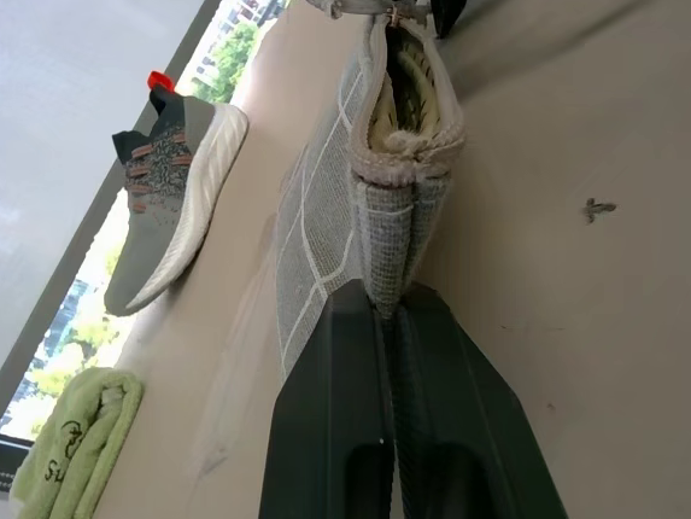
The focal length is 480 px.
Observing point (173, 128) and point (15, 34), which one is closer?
point (173, 128)

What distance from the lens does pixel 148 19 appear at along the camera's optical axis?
2.734 ft

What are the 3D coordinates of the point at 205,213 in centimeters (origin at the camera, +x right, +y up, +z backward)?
(-13.3, 4.4, -44.9)

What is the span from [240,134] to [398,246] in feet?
1.41

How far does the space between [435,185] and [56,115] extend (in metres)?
0.84

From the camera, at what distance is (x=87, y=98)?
762 millimetres

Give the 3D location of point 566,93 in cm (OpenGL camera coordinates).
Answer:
(5.9, 4.4, -12.7)

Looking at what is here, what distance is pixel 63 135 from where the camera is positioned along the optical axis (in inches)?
29.02

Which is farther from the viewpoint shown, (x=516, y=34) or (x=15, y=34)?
(x=15, y=34)

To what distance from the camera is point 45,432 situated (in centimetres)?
40.9

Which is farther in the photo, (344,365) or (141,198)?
(141,198)

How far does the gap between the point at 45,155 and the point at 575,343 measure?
83.0cm

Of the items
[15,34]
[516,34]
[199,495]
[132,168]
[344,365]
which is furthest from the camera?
[15,34]

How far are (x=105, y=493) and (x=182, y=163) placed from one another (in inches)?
11.35

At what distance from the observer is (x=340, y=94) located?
158mm

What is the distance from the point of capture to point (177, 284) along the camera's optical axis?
1.548 ft

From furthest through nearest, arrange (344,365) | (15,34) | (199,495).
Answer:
(15,34)
(199,495)
(344,365)

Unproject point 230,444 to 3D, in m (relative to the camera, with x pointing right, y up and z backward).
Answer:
(-0.057, -0.092, -0.233)

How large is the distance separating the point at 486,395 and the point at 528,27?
0.14 metres

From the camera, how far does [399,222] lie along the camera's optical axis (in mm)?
73

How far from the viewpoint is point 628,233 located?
0.10 metres

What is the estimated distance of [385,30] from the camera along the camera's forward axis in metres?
0.11

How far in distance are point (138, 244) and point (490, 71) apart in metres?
0.36
